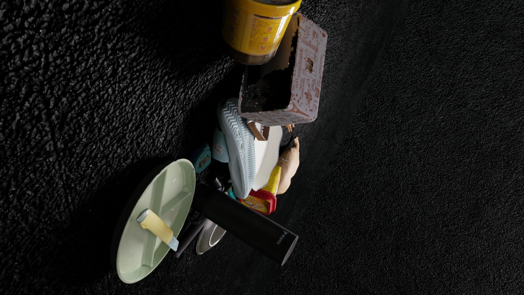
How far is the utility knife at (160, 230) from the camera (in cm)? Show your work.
Opposite edges: (139, 213), (178, 245)
Actual span across the line of sight: about 8.6 cm
Span in pixels = sqrt((178 - 139)^2 + (245 - 213)^2) = 50 px
Focal length: about 380 px
Depth = focal length * actual span / span in pixels = 380 * 8.6 / 50 = 65.4 cm
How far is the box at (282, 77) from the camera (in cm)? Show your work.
Opposite edges: (293, 14), (293, 127)
Actual span across the line of sight: about 21.6 cm
Span in pixels = 127 - 14 = 113 px
Depth = focal length * actual span / span in pixels = 380 * 21.6 / 113 = 72.6 cm
